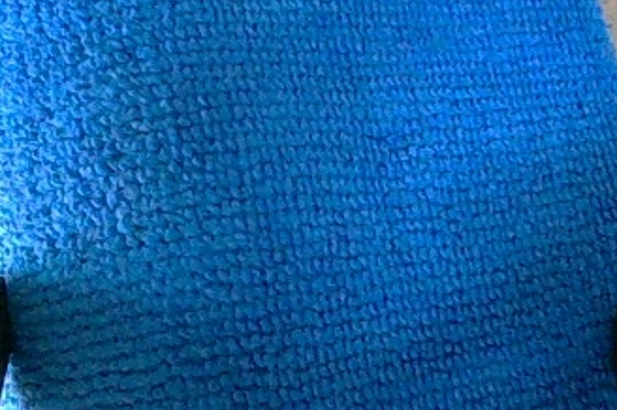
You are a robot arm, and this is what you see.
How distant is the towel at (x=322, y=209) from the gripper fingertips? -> Approximately 0.6 inches
